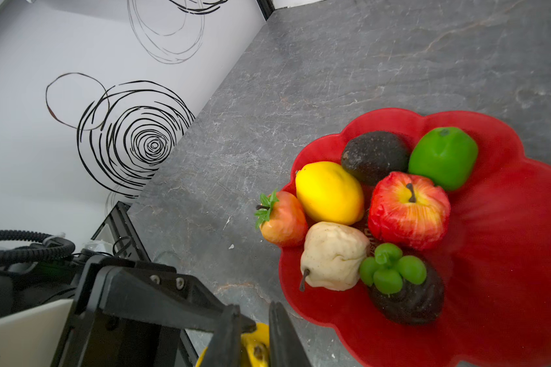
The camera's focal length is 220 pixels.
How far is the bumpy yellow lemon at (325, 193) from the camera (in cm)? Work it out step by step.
Real size ≈ 7.3 cm
Edge pixels: (296, 193), (363, 193)
Apparent size = 363 - 296 = 67 px
Depth = focal length × real size / apparent size = 220 × 7.3 / 67 = 24.0 cm
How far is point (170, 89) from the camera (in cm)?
62.6
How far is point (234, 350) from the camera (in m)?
0.068
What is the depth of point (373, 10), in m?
0.434
